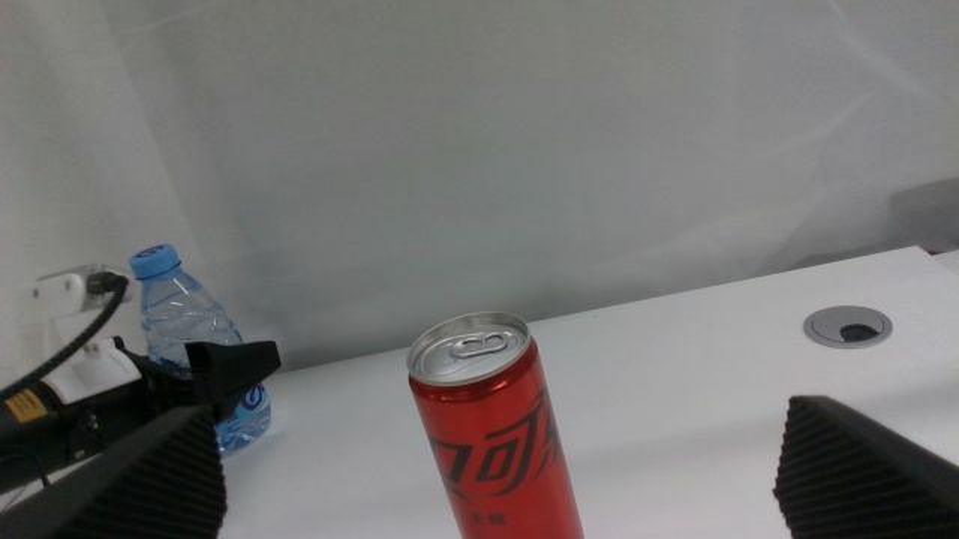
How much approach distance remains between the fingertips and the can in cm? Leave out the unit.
12.4

